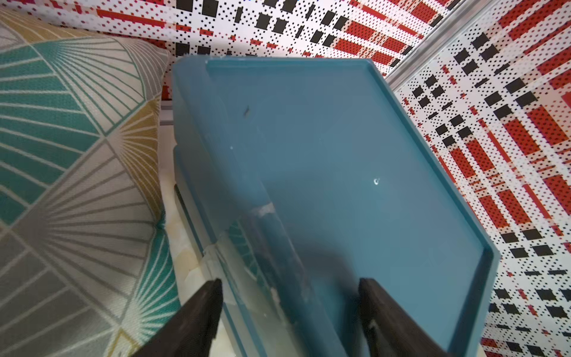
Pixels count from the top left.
how do i move the hand so it points straight at the patterned cushion @ (68, 172), left/right and up/down
Spell it out.
Fourteen centimetres left, then three centimetres up
Forward distance along the approach axis, fingertips to the patterned cushion @ (68, 172)? Spell it out.
Five centimetres
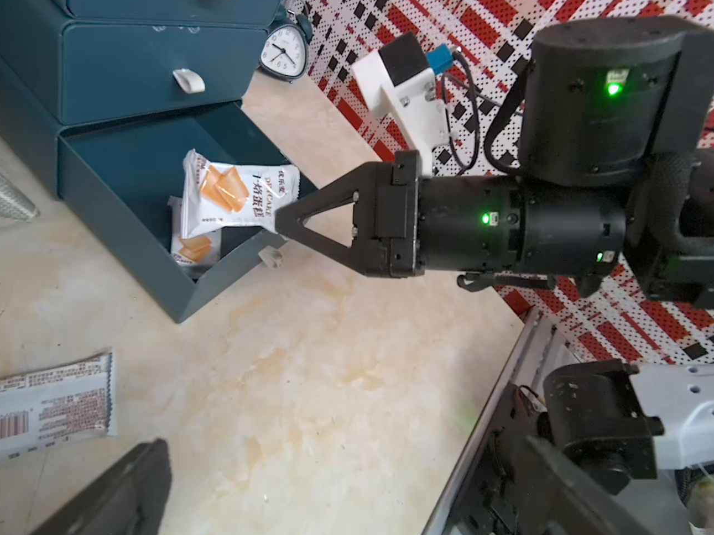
Forward distance along the approach axis, fingertips to the face-down packet? Spell it out.
Nine centimetres
